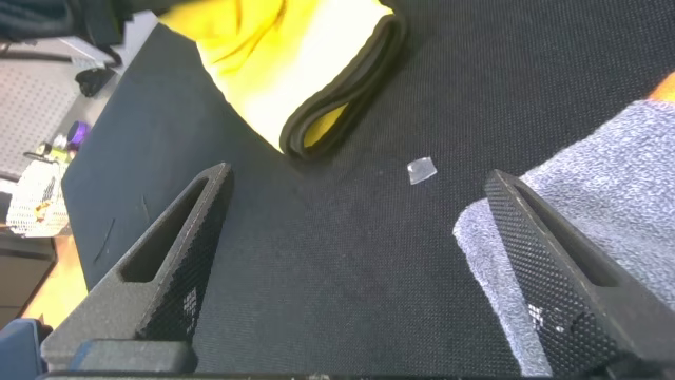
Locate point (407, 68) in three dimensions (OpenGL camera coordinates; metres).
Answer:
(0.051, 0.088, -0.239)

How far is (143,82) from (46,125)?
2.187 metres

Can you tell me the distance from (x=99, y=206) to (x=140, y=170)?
8.3cm

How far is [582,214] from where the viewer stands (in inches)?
5.01

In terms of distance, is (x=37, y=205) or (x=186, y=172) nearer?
(x=186, y=172)

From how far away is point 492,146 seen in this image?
192 mm

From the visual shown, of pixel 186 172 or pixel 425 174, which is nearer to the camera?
pixel 425 174

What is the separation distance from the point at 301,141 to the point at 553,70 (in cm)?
15.7

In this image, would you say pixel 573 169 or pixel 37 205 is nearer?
pixel 573 169

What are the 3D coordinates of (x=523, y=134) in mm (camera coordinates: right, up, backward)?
(103, 32, -185)

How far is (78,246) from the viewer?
0.415 metres

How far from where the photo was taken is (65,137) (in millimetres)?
2050

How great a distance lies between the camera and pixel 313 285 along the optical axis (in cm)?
22.3

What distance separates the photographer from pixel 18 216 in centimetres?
164.1

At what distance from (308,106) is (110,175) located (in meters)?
0.330

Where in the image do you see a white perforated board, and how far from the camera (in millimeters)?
[43,116], 2013 millimeters

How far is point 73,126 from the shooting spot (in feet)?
6.805

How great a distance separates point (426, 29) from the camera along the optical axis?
241 millimetres
